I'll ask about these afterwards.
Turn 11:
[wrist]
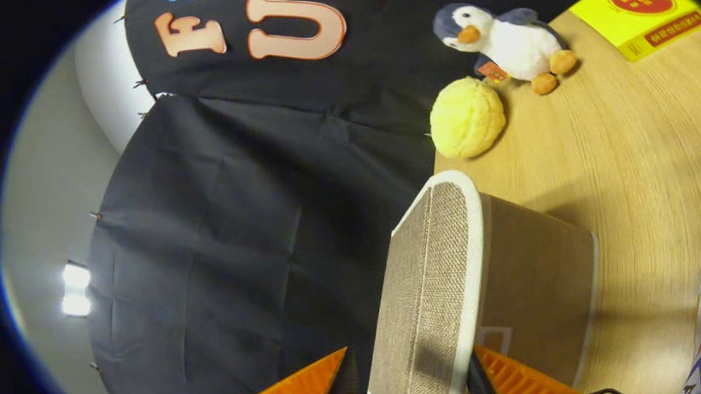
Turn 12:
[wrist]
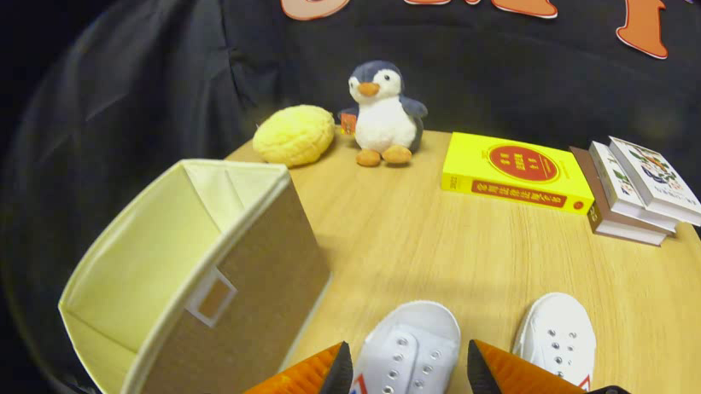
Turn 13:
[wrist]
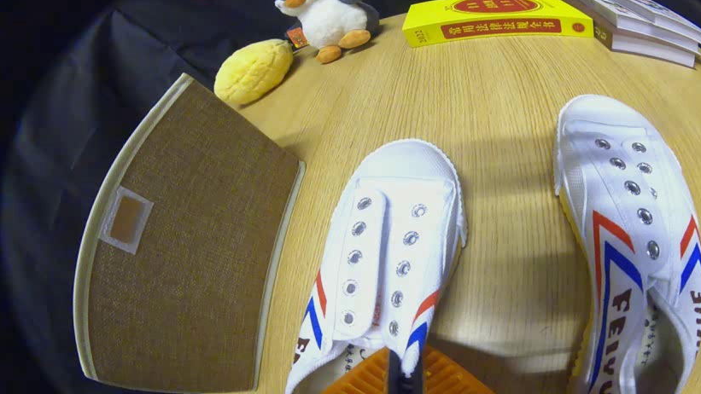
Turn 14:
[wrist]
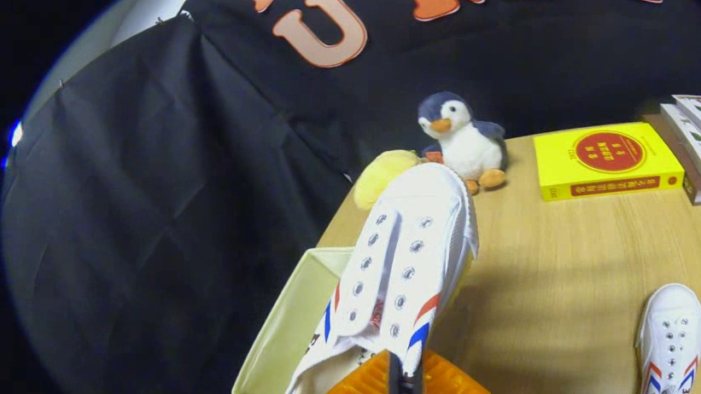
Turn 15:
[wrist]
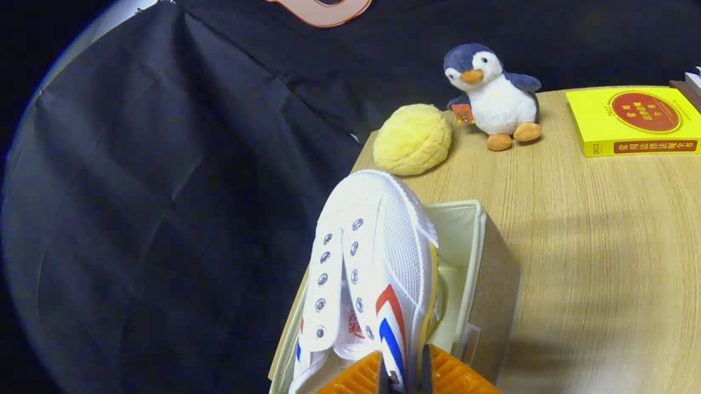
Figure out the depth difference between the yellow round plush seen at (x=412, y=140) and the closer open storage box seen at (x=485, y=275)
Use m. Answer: Relative to the open storage box seen at (x=485, y=275), the yellow round plush seen at (x=412, y=140) is further back by 0.297 metres.
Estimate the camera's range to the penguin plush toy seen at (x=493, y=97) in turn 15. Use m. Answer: The range from the camera to the penguin plush toy seen at (x=493, y=97) in turn 15 is 0.402 metres.
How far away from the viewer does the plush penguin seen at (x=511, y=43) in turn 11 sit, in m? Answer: The distance between the lens and the plush penguin seen at (x=511, y=43) in turn 11 is 0.306 metres.
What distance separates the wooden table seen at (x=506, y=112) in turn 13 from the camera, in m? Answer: The camera sees the wooden table seen at (x=506, y=112) in turn 13 at a depth of 0.207 metres.
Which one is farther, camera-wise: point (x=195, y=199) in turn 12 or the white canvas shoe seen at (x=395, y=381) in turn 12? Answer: Ranking point (x=195, y=199) in turn 12 and the white canvas shoe seen at (x=395, y=381) in turn 12 by depth, the farther comes out as point (x=195, y=199) in turn 12.
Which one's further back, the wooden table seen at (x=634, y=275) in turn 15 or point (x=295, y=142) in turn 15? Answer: Between the wooden table seen at (x=634, y=275) in turn 15 and point (x=295, y=142) in turn 15, the greater distance from the camera belongs to point (x=295, y=142) in turn 15.
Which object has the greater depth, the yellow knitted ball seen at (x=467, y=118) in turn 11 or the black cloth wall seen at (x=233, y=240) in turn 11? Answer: Of the yellow knitted ball seen at (x=467, y=118) in turn 11 and the black cloth wall seen at (x=233, y=240) in turn 11, the more distant from the viewpoint is the black cloth wall.
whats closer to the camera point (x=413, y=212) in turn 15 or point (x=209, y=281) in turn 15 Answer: Out of point (x=413, y=212) in turn 15 and point (x=209, y=281) in turn 15, closest to the camera is point (x=413, y=212) in turn 15.
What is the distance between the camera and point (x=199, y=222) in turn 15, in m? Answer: The photo places point (x=199, y=222) in turn 15 at a depth of 0.854 metres.
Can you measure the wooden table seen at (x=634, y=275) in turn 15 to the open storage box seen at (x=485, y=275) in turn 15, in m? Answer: The wooden table seen at (x=634, y=275) in turn 15 and the open storage box seen at (x=485, y=275) in turn 15 sit about 0.210 metres from each other.
